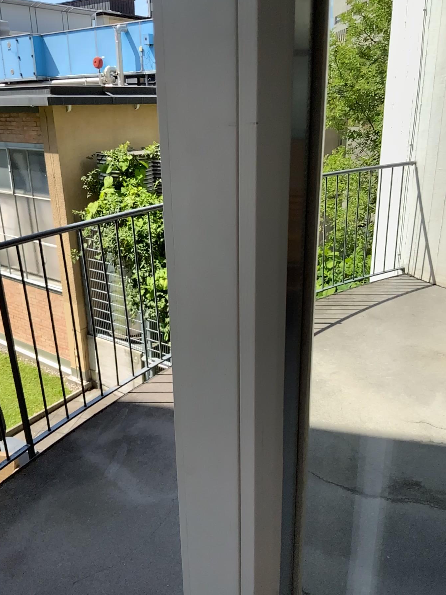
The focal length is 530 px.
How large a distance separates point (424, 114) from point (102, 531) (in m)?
1.82

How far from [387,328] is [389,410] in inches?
7.3

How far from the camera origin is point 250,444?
39 centimetres

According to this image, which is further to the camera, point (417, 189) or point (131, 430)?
point (131, 430)

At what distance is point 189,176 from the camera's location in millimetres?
354

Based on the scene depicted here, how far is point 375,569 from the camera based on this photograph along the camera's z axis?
1.89 meters

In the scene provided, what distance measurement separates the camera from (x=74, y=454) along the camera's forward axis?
8.21ft

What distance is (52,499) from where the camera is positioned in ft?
7.26

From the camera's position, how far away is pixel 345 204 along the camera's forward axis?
1266mm

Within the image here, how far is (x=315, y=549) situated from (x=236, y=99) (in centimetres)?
165

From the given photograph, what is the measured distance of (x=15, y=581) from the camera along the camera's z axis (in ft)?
6.06

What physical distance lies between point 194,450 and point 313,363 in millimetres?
1062

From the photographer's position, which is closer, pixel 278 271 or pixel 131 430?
pixel 278 271

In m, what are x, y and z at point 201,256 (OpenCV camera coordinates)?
(-0.01, -0.03, 0.37)

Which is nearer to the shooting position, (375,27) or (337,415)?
(375,27)

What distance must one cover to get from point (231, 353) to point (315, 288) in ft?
3.29

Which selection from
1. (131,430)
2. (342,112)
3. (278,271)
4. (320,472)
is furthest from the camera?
(131,430)

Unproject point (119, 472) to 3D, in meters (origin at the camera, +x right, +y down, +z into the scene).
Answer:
(-0.46, 0.78, 2.36)

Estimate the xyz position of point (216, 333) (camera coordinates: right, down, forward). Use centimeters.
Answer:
(0, 3, 38)

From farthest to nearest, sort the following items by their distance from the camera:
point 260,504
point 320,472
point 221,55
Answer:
point 320,472 > point 260,504 > point 221,55

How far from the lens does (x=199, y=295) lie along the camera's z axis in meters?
0.38

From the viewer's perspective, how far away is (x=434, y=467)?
2.36 meters

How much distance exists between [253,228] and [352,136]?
987 mm
